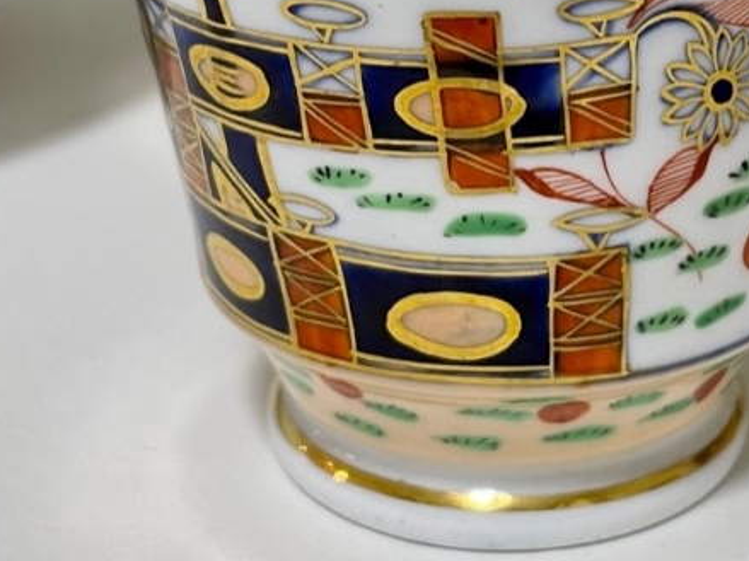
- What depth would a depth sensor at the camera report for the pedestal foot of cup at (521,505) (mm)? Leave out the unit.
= 242
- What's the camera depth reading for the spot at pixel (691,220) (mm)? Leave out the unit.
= 229
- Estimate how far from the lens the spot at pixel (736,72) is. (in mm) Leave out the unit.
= 223
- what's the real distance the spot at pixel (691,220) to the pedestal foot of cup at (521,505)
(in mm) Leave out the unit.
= 35
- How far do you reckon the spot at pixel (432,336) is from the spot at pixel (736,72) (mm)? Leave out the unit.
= 37
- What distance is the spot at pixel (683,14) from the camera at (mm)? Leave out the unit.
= 218
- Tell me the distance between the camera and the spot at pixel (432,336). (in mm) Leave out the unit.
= 229
